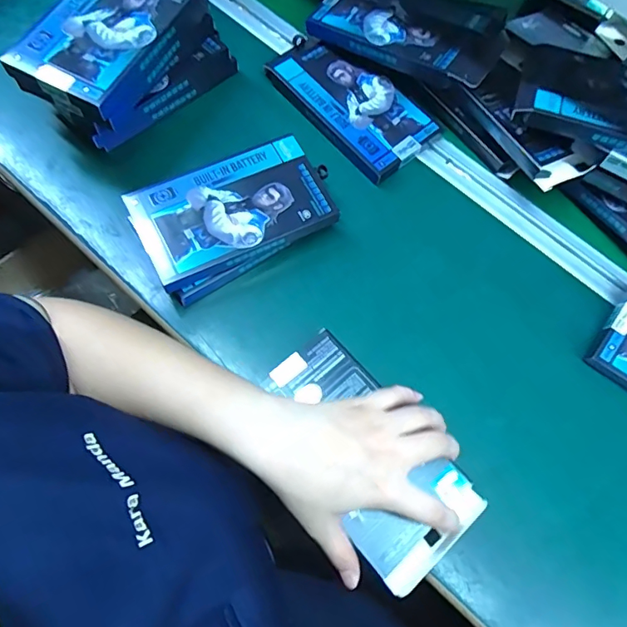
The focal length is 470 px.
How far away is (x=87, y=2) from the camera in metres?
0.422

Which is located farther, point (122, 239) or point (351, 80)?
point (351, 80)

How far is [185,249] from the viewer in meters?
0.393

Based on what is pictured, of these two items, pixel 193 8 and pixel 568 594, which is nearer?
pixel 568 594

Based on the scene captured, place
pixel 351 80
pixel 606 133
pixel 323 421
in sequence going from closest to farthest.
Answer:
pixel 323 421
pixel 606 133
pixel 351 80

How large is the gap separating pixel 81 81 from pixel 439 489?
43.1 centimetres

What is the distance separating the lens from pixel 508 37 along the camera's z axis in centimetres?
46.1

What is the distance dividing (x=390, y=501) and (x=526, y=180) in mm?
345

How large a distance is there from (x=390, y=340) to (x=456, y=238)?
12.8 centimetres

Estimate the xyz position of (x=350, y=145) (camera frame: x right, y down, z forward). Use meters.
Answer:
(0.037, -0.166, 0.468)

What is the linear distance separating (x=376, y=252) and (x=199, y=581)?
1.014ft

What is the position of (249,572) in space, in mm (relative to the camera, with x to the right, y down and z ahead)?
(-43, 174, 318)

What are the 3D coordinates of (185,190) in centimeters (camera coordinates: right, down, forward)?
(-11.1, -10.7, 41.2)

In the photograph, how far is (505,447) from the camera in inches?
15.73

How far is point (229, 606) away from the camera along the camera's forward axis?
27.8 centimetres

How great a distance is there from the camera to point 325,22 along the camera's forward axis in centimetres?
48.7

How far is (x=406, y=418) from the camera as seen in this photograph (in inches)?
13.75

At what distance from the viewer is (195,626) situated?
0.248 m

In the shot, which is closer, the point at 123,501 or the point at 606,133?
the point at 123,501

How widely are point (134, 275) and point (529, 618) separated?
41.4 centimetres

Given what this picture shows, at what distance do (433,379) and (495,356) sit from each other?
6.5 centimetres

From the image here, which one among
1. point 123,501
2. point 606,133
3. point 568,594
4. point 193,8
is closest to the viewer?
point 123,501

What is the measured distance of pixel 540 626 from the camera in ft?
1.132
